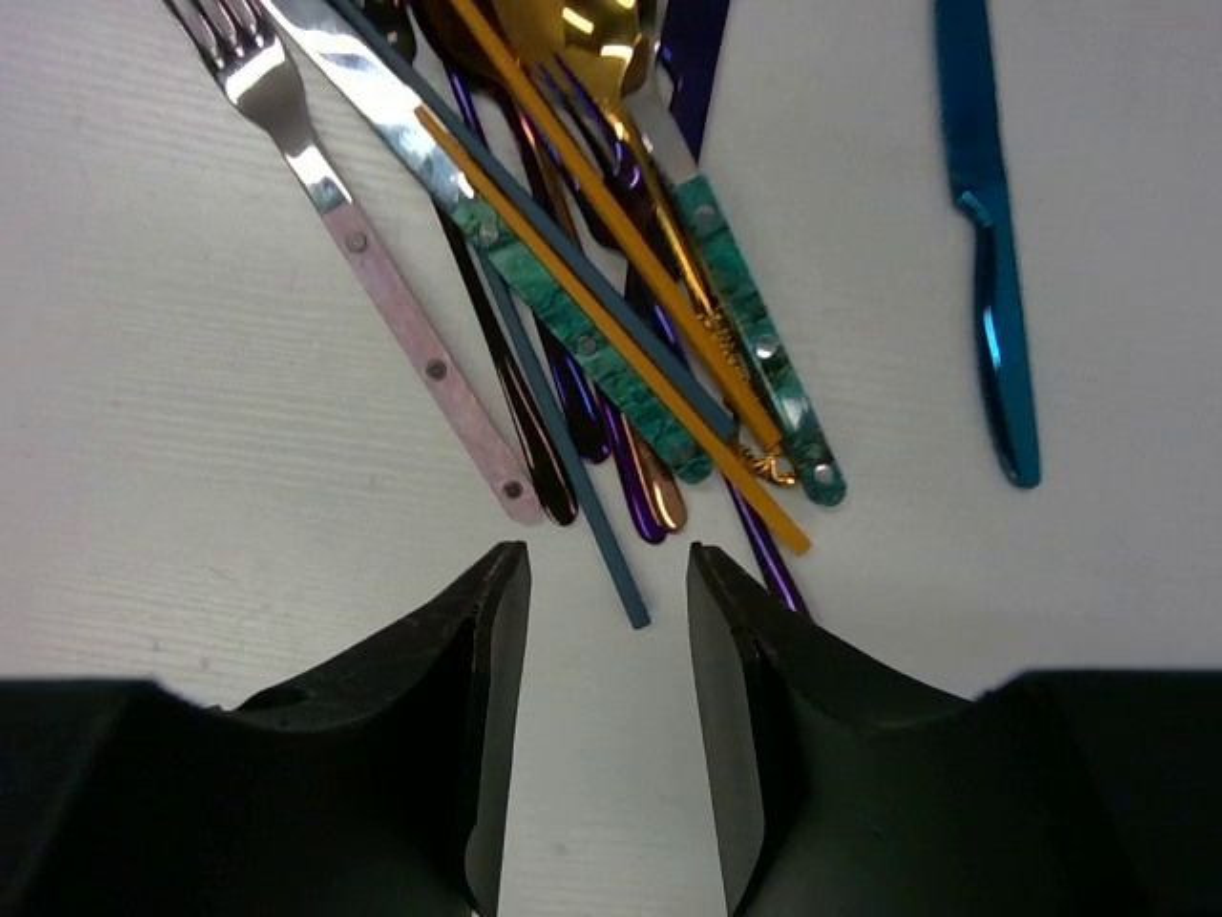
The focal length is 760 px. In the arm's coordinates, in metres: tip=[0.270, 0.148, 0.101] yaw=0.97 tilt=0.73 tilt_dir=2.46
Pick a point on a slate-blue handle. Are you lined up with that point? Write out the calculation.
Slate-blue handle: at (621, 583)
Going straight down, the gripper lands at: (587, 480)
Gap right in the picture ≈ 0.011 m
Gap up in the picture ≈ -0.036 m
Picture right, in the arm's axes = (cos(yaw), sin(yaw)) = (cos(0.97), sin(0.97)) = (0.565, 0.825)
Picture up, in the arm's axes = (-sin(yaw), cos(yaw)) = (-0.825, 0.565)
Move = gap right * picture right + gap up * picture up = 0.011 * (0.565, 0.825) + (-0.036) * (-0.825, 0.565) = (0.036, -0.011) m
Goal = tip + move = (0.270, 0.148) + (0.036, -0.011) = (0.306, 0.137) m
Distance to move = sqrt(0.036^2 + (-0.011)^2) = 0.038 m
Lined up (within 0.02 m)? 0.038 >= 0.02, so no
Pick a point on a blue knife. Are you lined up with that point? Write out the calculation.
Blue knife: at (993, 249)
Going straight down, the gripper lands at: (587, 480)
Gap right in the picture ≈ 0.138 m
Gap up in the picture ≈ 0.075 m
Picture right, in the arm's axes = (cos(yaw), sin(yaw)) = (cos(0.97), sin(0.97)) = (0.565, 0.825)
Picture up, in the arm's axes = (-sin(yaw), cos(yaw)) = (-0.825, 0.565)
Move = gap right * picture right + gap up * picture up = 0.138 * (0.565, 0.825) + 0.075 * (-0.825, 0.565) = (0.016, 0.156) m
Goal = tip + move = (0.270, 0.148) + (0.016, 0.156) = (0.286, 0.304) m
Distance to move = sqrt(0.016^2 + 0.156^2) = 0.157 m
Lined up (within 0.02 m)? 0.157 >= 0.02, so no
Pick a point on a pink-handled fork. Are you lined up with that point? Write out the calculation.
Pink-handled fork: at (392, 297)
Going straight down, the gripper lands at: (587, 480)
Gap right in the picture ≈ -0.062 m
Gap up in the picture ≈ 0.060 m
Picture right, in the arm's axes = (cos(yaw), sin(yaw)) = (cos(0.97), sin(0.97)) = (0.565, 0.825)
Picture up, in the arm's axes = (-sin(yaw), cos(yaw)) = (-0.825, 0.565)
Move = gap right * picture right + gap up * picture up = -0.062 * (0.565, 0.825) + 0.060 * (-0.825, 0.565) = (-0.085, -0.017) m
Goal = tip + move = (0.270, 0.148) + (-0.085, -0.017) = (0.185, 0.131) m
Distance to move = sqrt((-0.085)^2 + (-0.017)^2) = 0.087 m
Lined up (within 0.02 m)? 0.087 >= 0.02, so no
